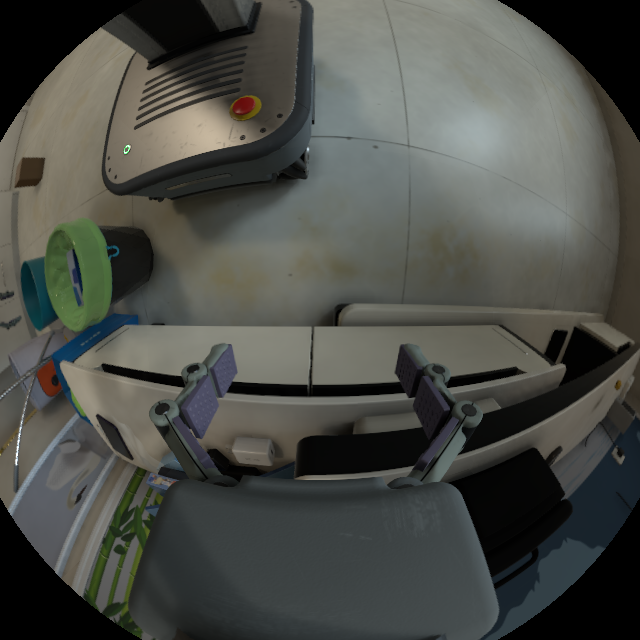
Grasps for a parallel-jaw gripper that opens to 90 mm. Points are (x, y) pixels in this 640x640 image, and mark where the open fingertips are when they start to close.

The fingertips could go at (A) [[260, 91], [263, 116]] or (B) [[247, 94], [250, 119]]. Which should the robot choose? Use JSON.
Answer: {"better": "B", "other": "slips"}

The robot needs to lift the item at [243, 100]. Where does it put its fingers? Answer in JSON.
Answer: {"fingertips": [[236, 129], [251, 88]]}

